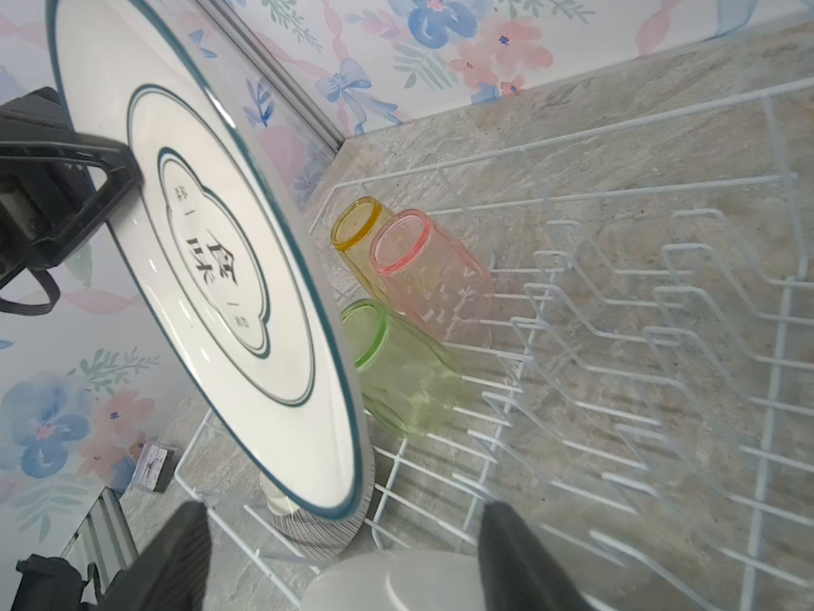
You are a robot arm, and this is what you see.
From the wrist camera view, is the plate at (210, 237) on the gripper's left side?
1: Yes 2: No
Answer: 1
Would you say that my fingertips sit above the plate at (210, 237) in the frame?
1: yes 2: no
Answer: 2
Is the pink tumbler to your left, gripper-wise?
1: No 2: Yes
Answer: 1
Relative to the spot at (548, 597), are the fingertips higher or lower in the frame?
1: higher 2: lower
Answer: 1
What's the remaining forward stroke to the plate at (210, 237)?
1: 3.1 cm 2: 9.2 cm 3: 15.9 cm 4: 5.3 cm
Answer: 2
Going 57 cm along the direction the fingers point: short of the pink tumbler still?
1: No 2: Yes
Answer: 1
